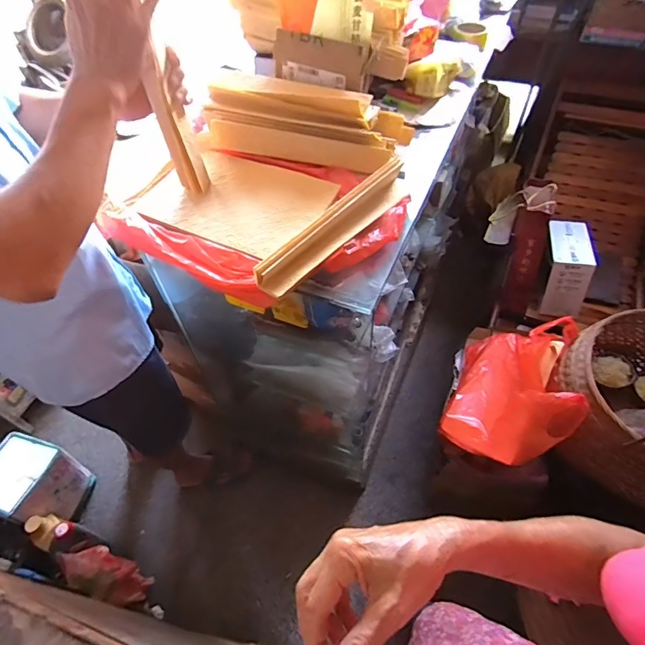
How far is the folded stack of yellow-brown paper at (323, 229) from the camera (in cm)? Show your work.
Edges: (259, 287), (399, 178)
Physical size ≈ 27.4 cm
Size in the image = √((399 - 259)² + (287 - 178)²) = 177 px
Focal length ≈ 430 px
Distance = focal length × physical size / size in the image = 430 × 27.4 / 177 = 66.6 cm
